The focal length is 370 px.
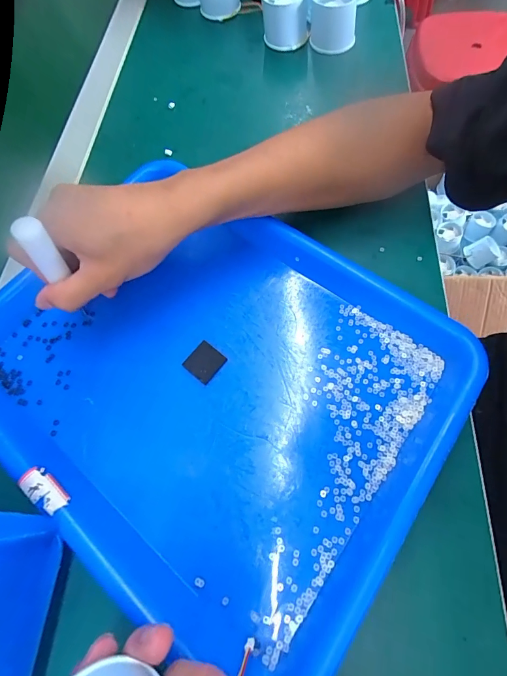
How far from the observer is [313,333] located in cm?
29.0

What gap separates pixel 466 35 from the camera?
691 millimetres

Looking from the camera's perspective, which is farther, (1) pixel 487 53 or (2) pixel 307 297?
(1) pixel 487 53

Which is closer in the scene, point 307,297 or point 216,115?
point 307,297

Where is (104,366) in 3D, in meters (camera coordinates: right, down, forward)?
(-0.112, 0.019, 0.306)

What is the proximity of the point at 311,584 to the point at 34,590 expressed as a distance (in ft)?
0.54

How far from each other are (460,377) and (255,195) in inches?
7.55

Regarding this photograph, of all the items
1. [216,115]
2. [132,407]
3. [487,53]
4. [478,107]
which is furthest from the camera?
[487,53]

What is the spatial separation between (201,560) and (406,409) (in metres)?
0.16

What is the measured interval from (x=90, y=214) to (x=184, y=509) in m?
0.20

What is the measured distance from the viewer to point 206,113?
1.278ft

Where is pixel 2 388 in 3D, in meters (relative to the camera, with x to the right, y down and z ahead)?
(-0.189, 0.034, 0.314)

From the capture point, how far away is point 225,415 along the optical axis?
0.28 m

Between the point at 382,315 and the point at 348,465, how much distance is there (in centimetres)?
10.9

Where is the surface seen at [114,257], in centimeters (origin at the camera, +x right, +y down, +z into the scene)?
(-9.0, -5.5, 24.7)

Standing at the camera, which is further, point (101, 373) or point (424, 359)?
point (101, 373)

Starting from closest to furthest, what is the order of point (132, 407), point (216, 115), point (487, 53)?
point (132, 407) < point (216, 115) < point (487, 53)

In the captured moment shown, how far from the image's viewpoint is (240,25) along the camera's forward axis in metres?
0.44

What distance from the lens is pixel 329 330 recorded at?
0.947ft

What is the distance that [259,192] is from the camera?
0.26 metres

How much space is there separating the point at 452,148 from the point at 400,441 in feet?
0.69

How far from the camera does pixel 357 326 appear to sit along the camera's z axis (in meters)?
0.29

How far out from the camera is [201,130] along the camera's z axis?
1.247ft
